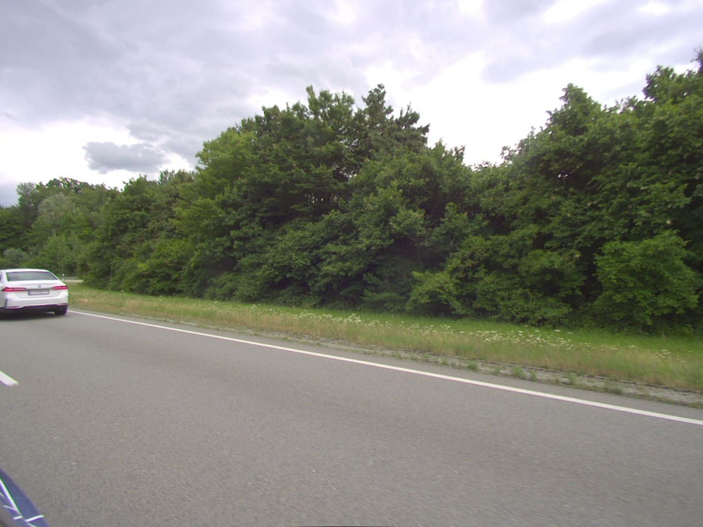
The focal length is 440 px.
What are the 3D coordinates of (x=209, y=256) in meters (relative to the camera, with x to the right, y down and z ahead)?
(-9.09, -0.41, 27.88)

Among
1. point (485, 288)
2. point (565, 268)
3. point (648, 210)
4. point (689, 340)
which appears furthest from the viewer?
point (485, 288)

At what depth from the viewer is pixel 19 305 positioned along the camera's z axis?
1120cm

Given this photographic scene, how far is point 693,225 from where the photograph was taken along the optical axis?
12155 mm

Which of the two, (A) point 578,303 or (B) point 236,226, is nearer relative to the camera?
(A) point 578,303

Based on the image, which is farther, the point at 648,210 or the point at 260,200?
the point at 260,200

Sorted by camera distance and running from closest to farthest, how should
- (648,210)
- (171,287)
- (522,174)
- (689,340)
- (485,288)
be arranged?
1. (689,340)
2. (648,210)
3. (485,288)
4. (522,174)
5. (171,287)

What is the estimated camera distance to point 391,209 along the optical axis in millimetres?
17886

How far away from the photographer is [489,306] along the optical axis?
50.9 ft

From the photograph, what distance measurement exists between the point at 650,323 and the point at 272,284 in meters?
17.7

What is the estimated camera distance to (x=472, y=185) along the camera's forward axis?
56.8 feet

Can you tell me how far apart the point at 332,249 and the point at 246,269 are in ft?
26.1

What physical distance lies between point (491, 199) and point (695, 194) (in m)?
6.80

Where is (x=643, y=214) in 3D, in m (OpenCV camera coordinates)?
(8.03, -1.32, 12.15)

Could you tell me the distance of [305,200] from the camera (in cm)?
2630

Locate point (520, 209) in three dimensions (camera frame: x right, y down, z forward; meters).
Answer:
(5.93, -1.85, 15.41)

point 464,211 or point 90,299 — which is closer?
point 90,299

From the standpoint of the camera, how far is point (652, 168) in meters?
12.5

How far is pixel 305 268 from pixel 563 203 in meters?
11.9

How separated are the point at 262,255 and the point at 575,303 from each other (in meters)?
17.5

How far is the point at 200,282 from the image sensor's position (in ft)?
97.4

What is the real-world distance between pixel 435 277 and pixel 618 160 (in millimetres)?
6935

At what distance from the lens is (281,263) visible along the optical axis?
22.6 meters
